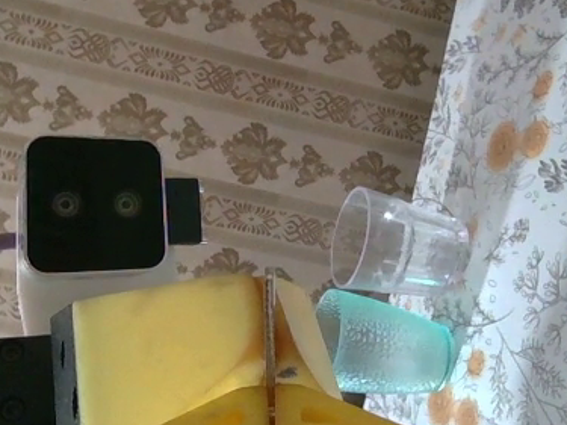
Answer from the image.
Of the spot at column 248, row 102 and the spot at column 165, row 224, the camera is closer to the spot at column 165, row 224.
Relative to the camera, the spot at column 79, row 328 sits at a depth of 105 mm.
From the viewpoint of this photo, the spot at column 402, row 316 is 458 mm away.
